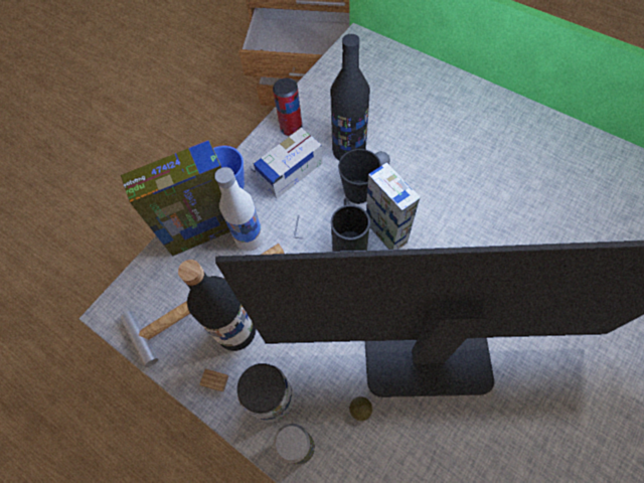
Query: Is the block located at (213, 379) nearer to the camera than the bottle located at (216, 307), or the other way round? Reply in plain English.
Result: The bottle sits closer.
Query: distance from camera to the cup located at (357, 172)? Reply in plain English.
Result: It's about 99.8 cm away.
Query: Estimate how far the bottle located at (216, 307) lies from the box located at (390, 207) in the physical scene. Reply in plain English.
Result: 34.1 cm
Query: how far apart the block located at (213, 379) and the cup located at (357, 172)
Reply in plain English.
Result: I'd say 50.2 cm.
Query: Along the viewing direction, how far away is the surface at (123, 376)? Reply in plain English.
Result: I'd say 152.7 cm.
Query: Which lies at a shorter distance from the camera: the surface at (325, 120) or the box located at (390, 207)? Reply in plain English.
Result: The box located at (390, 207), I think.
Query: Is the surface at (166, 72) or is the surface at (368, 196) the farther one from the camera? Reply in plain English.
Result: The surface at (166, 72) is deeper.
